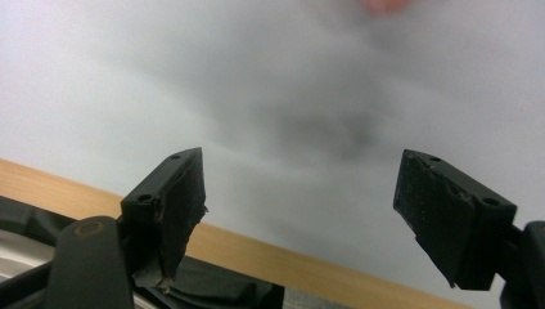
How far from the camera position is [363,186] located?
13.9 cm

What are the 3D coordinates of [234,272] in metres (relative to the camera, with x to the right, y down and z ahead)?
(-0.024, 0.076, 0.181)

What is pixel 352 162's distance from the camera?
0.135 m

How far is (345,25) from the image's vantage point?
0.370 ft

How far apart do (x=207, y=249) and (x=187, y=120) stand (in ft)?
0.281

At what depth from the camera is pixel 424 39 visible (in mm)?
112

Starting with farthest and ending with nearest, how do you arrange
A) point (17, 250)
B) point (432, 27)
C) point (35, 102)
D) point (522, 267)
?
1. point (17, 250)
2. point (35, 102)
3. point (432, 27)
4. point (522, 267)

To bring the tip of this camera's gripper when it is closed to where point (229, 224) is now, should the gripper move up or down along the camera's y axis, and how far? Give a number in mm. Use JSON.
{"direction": "down", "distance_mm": 30}

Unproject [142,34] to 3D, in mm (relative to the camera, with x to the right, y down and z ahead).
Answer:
(-56, -52, 120)

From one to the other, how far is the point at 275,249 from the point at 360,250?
4.8 cm

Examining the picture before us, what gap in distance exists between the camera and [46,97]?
0.134 metres

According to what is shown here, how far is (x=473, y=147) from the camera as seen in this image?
0.127 m

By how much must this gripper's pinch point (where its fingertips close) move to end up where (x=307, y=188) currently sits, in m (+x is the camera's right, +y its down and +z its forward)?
(0.010, 0.009, 0.030)

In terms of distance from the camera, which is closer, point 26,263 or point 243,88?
point 243,88

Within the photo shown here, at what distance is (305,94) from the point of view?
12.4 centimetres

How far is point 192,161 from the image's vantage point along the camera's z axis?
88 millimetres

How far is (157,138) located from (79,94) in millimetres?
42

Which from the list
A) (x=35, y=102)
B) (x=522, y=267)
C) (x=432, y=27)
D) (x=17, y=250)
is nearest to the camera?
(x=522, y=267)

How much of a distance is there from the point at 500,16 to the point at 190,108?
5.22 inches

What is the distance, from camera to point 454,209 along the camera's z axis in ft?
0.233

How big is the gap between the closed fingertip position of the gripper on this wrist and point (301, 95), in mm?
37

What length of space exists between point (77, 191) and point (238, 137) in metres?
0.107

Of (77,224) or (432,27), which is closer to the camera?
(77,224)

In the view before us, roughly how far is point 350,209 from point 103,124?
13.2 cm

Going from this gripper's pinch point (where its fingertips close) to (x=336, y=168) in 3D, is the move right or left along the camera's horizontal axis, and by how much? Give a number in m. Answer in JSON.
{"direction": "right", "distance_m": 0.023}

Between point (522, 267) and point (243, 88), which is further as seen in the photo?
point (243, 88)

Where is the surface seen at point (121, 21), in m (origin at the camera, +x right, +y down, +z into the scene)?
(-0.064, -0.057, 0.119)
